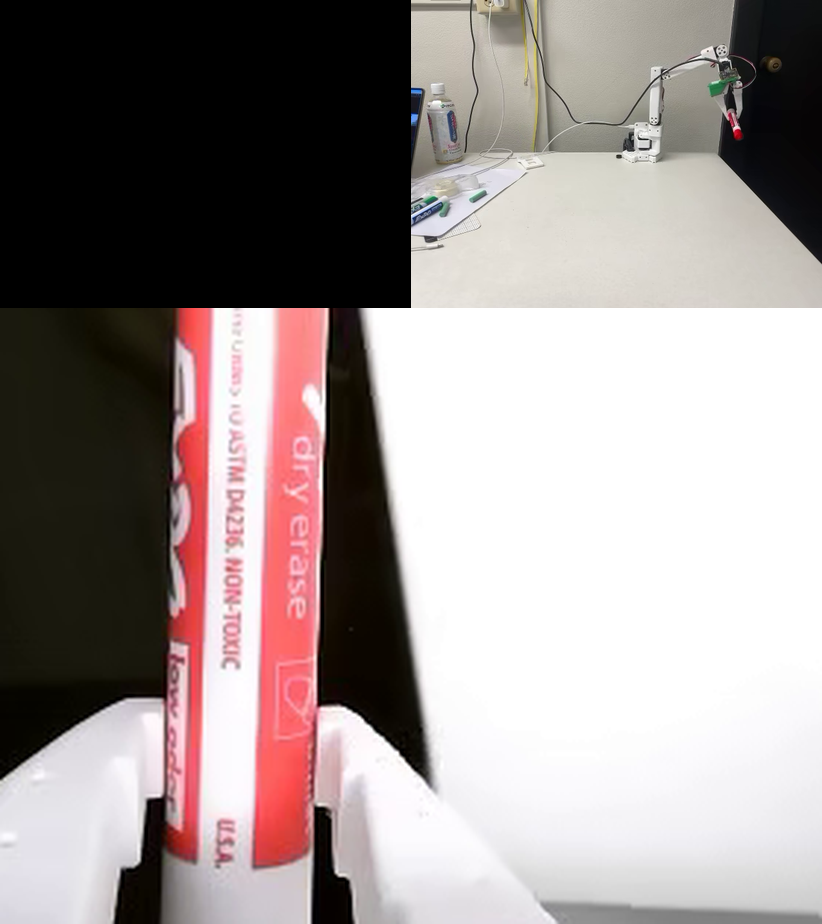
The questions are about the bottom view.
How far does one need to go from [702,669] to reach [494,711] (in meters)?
0.057

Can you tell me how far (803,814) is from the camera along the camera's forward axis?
30.5 cm

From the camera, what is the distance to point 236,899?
15.0cm

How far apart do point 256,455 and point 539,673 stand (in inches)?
6.64

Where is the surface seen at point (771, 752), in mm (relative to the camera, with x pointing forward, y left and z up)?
(298, -96, -37)

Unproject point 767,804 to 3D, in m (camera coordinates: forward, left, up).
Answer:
(0.305, -0.098, -0.053)

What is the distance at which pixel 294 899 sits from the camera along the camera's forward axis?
0.511ft

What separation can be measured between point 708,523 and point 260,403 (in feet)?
0.527

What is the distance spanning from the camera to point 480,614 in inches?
11.44

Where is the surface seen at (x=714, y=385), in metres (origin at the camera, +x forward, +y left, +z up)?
(0.255, -0.071, 0.055)

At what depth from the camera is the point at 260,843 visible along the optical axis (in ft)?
0.491

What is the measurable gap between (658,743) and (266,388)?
0.195m

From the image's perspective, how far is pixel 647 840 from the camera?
315 mm

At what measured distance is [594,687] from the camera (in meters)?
0.296

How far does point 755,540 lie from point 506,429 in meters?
0.068

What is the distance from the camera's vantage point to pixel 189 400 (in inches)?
5.66

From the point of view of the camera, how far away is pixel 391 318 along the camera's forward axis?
0.835ft

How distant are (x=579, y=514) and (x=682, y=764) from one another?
8.1 centimetres
